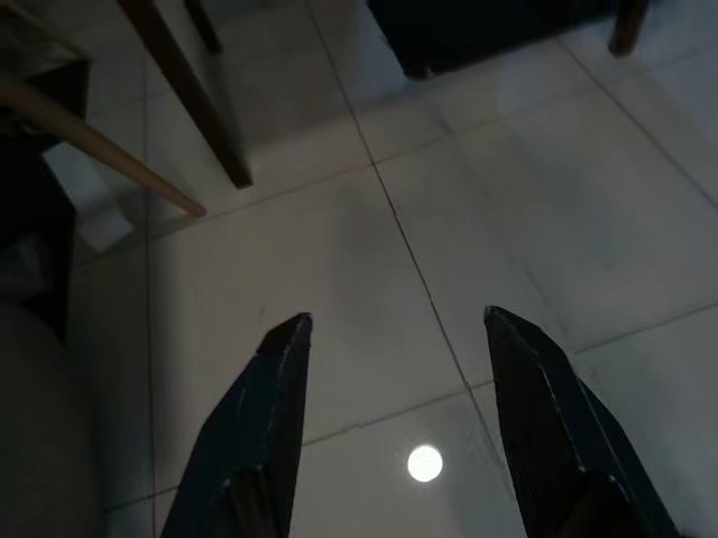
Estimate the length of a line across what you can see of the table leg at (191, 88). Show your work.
Physical span ≈ 4.9 cm
Edge pixels: (177, 97), (200, 83)
Span in the image = √((200 − 177)² + (97 − 83)²) = 27 px
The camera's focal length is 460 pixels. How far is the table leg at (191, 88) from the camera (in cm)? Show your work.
Distance = focal length × physical span ÷ span in the image = 460 × 4.9 ÷ 27 = 83.5 cm
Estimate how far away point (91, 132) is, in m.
0.760
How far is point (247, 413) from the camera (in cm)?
7.3
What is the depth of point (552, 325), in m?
0.776
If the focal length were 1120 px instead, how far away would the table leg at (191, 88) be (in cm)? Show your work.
Distance = focal length × physical span ÷ span in the image = 1120 × 4.9 ÷ 27 = 203.3 cm
